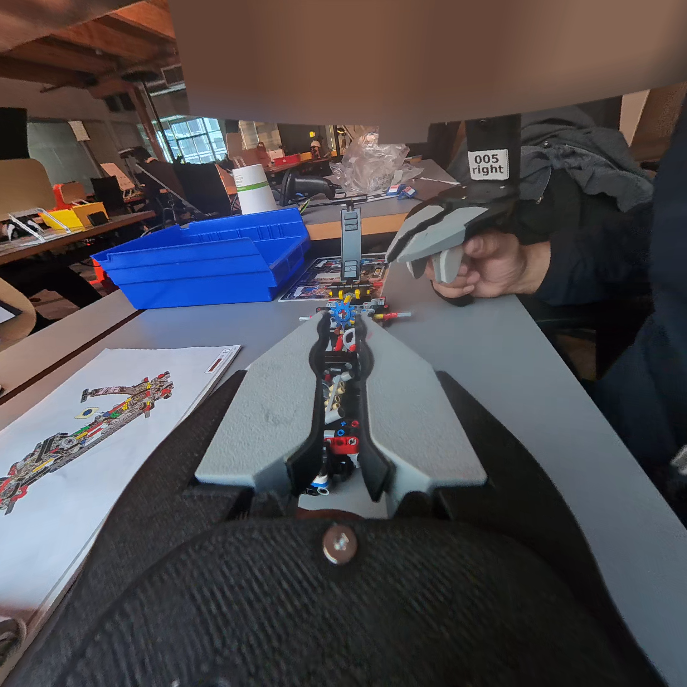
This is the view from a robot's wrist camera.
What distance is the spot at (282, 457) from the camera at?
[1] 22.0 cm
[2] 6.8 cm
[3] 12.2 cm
[2]
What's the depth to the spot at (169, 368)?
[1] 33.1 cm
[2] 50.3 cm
[1]
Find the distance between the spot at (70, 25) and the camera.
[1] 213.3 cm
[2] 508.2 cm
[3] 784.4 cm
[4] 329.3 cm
[4]
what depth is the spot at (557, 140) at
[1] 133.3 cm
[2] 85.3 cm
[2]
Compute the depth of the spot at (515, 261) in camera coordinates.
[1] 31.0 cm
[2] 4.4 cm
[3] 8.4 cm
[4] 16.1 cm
[1]
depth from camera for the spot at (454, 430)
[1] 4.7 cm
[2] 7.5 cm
[2]
